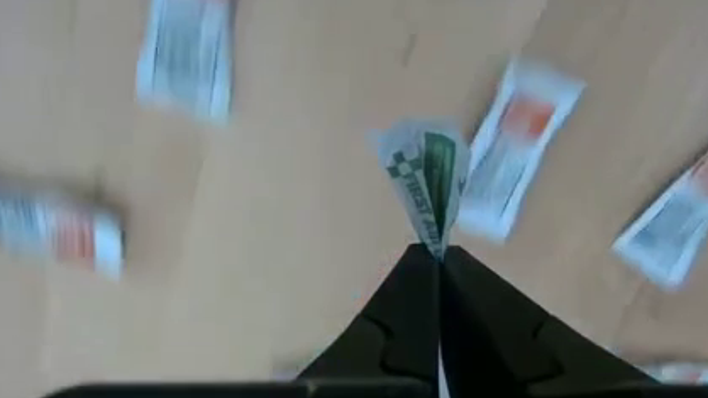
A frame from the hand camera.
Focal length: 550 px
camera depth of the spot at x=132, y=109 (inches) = 7.2
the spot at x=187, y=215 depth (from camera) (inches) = 8.2
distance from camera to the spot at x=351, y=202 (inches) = 8.1
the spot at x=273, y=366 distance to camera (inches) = 9.8
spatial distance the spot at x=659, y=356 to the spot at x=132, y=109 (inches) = 9.7
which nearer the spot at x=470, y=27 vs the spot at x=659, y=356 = spot at x=470, y=27
